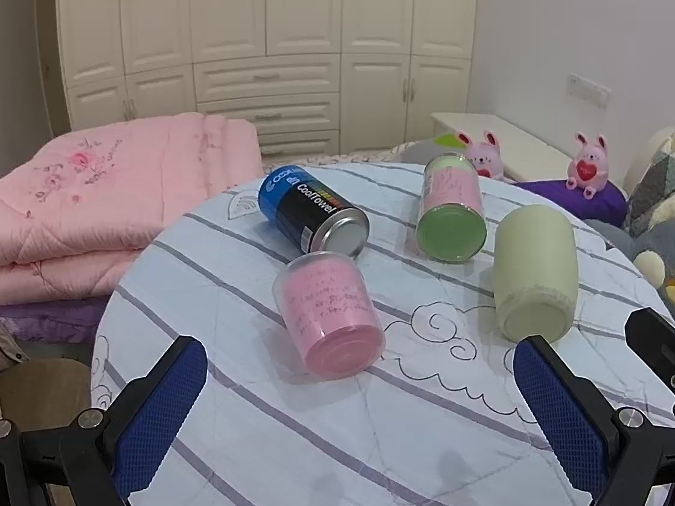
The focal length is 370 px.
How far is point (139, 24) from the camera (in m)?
1.470
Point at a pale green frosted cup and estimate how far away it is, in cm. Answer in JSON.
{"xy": [534, 280], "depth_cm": 24.9}
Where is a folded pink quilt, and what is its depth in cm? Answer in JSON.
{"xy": [111, 210], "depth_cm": 71.5}
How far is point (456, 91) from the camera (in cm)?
212.2
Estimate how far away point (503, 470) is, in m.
0.177
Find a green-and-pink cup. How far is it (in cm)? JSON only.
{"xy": [450, 210], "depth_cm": 33.0}
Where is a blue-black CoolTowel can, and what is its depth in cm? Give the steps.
Location: (311, 218)
Opposite edges: (291, 243), (331, 189)
Size in the image = √((331 - 291)² + (243 - 189)²) = 67 px
Real size ≈ 6.1 cm
Distance from the camera = focal length × real size / size in the image = 370 × 6.1 / 67 = 33.7 cm
